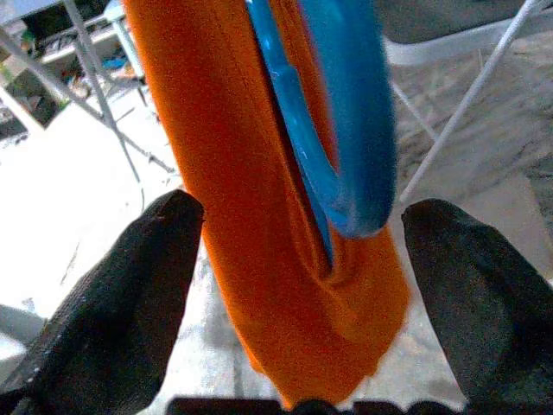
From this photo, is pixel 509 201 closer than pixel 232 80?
No

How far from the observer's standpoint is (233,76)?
4.73 inches

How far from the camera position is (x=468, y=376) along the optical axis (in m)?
0.072

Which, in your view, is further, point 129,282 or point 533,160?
point 533,160

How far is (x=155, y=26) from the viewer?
114 mm

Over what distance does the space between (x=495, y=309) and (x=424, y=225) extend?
0.030m

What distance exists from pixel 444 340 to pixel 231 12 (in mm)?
114

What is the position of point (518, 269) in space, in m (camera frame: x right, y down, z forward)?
(0.045, 0.012, 0.065)

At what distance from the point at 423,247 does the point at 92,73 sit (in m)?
1.122

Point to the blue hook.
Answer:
(350, 130)

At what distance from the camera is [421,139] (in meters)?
1.042

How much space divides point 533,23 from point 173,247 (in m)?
0.848

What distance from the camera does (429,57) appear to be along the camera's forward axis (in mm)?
702

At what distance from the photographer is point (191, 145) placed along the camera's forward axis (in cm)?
12.2

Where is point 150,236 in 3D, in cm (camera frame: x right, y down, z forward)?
(-2.6, 0.7, 7.3)

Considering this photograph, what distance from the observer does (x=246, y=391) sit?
75.0 cm

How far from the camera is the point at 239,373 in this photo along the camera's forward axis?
2.548 feet

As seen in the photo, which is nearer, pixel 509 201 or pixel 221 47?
pixel 221 47
